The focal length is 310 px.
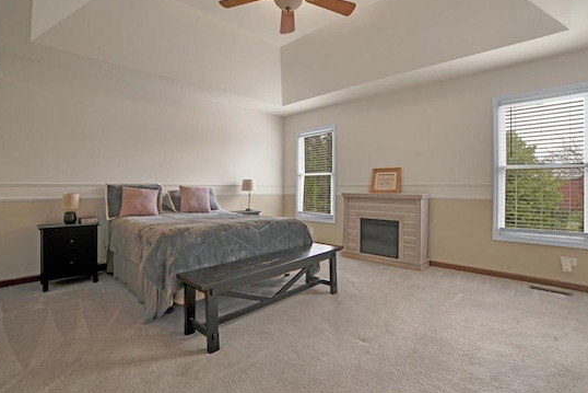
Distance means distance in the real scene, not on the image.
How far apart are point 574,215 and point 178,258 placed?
4.02 m

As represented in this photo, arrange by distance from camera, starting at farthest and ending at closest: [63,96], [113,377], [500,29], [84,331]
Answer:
[63,96], [500,29], [84,331], [113,377]

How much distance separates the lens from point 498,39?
3.04m

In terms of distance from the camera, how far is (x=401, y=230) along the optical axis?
14.0ft

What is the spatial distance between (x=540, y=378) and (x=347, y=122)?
4.23m

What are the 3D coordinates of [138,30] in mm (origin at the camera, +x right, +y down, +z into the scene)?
(-1739, -1862, 3393)

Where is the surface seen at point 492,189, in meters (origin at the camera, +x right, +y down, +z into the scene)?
(2.45, -0.09, 3.78)

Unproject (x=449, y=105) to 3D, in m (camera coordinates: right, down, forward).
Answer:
(2.11, -1.23, 4.09)

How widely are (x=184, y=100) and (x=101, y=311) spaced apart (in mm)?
3364

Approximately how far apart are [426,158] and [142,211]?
153 inches

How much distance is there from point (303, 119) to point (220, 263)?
13.0 ft

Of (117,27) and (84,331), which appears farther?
(117,27)

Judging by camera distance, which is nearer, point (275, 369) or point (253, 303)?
point (275, 369)

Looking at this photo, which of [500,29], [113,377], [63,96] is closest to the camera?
[113,377]

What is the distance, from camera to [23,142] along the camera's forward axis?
3.56 m

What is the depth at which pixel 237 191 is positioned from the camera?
575 cm

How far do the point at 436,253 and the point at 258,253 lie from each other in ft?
8.64

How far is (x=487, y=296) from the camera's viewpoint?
3.13 m

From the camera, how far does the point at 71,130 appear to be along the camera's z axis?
3.90 m

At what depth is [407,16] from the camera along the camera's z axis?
324 cm

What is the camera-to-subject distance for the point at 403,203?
4272mm

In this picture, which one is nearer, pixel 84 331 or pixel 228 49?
pixel 84 331

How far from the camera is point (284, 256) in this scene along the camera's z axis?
115 inches
